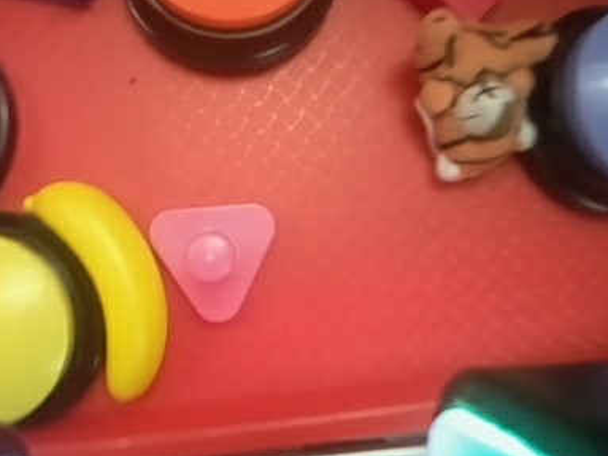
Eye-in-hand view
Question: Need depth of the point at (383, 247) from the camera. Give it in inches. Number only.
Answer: 8.7

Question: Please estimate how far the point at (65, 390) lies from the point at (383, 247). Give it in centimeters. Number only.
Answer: 13.5

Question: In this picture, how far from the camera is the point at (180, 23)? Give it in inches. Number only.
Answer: 7.6

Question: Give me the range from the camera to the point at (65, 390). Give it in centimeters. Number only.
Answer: 17.7

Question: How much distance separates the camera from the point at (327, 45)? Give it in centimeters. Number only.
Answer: 22.2

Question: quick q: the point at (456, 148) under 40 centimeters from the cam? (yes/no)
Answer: yes

